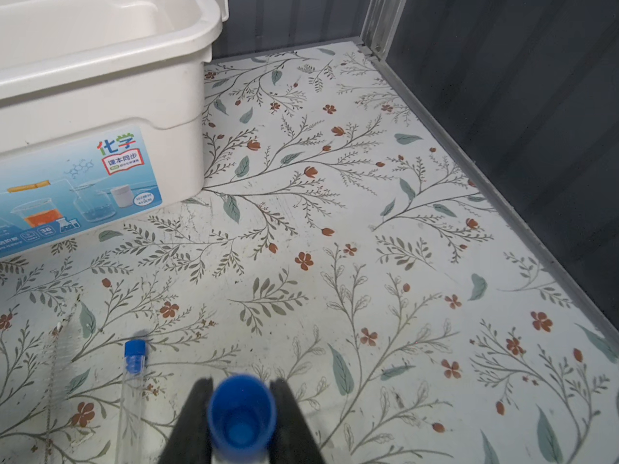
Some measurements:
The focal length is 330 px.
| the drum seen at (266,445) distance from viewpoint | drum not visible |
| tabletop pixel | (398,281) |
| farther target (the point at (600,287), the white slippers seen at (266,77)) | can't see any white slippers |
